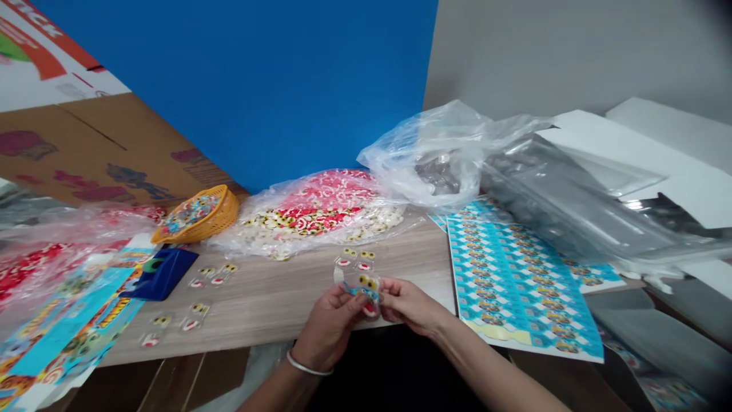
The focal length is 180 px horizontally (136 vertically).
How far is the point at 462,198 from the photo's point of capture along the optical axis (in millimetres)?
482

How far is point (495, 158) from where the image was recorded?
54.1cm

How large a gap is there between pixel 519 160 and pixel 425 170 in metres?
0.25

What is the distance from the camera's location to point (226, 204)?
0.53 meters

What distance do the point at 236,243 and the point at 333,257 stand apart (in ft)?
0.95

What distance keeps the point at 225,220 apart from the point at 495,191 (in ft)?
2.65

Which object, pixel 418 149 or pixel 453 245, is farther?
pixel 418 149

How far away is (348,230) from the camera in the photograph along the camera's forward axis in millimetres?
507

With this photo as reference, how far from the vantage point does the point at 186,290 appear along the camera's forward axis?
0.46 metres

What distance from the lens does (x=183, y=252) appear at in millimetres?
521

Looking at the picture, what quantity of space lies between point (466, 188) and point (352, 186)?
337mm

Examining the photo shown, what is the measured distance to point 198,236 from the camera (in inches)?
20.22

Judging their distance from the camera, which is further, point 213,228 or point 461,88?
point 461,88

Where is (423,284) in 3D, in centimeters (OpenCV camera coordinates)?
(14.2, 23.6, 40.3)

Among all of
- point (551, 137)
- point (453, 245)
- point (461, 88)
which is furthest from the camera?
point (461, 88)

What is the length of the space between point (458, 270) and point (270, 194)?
0.59 metres

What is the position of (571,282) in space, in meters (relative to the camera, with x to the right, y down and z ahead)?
(0.446, 0.216, 0.375)

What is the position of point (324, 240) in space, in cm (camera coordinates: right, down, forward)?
(-9.7, 12.7, 48.4)

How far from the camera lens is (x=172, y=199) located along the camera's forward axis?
706 millimetres

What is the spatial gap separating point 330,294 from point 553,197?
1.712ft

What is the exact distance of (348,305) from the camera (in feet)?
0.81

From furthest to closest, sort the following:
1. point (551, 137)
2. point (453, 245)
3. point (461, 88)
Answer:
point (461, 88), point (551, 137), point (453, 245)
